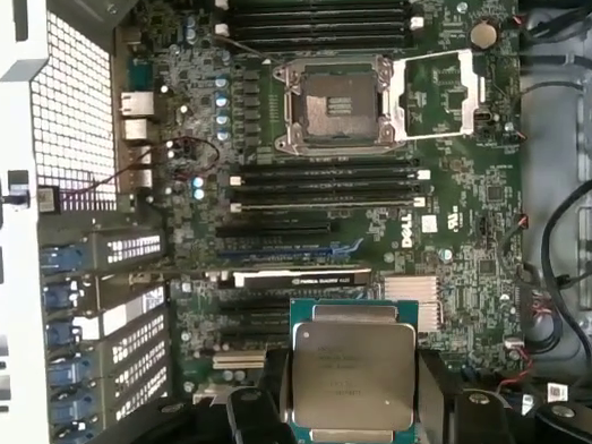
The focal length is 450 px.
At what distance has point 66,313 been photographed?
0.252 meters

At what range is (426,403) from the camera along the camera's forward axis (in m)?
0.138

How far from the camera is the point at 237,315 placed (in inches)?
14.22

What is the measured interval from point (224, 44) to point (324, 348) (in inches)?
10.92

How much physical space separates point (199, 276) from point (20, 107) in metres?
0.141

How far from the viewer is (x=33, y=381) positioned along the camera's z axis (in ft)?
0.713

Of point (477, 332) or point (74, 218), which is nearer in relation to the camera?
point (74, 218)

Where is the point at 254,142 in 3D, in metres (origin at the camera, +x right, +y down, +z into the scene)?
(-0.032, -0.062, 0.351)

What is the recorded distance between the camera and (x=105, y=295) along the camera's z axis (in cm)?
26.5

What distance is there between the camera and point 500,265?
342 millimetres

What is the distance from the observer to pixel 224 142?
0.357m

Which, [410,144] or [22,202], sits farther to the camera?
[410,144]

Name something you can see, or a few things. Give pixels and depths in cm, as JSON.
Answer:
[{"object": "green motherboard", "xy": [183, 212], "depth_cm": 36.2}, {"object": "cpu", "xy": [354, 376], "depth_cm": 15.5}]

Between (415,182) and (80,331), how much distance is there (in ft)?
0.820

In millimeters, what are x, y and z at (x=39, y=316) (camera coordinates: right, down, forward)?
(-122, 45, 217)

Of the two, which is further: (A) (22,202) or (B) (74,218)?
(B) (74,218)

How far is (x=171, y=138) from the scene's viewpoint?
352 mm

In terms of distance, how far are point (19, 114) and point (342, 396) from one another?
0.190 meters
